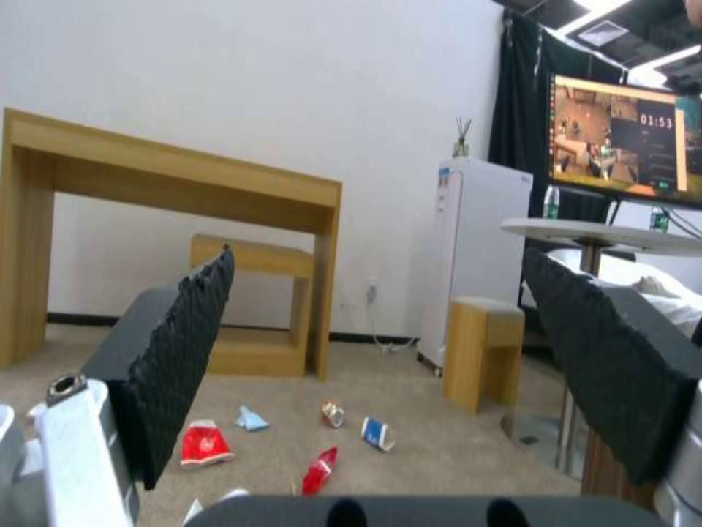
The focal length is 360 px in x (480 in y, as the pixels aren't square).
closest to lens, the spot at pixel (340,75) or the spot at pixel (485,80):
The spot at pixel (340,75)
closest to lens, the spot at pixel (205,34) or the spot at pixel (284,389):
The spot at pixel (284,389)
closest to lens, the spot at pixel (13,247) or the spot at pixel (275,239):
The spot at pixel (13,247)
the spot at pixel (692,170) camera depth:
1.26 metres
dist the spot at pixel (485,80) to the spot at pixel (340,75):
1.22 metres
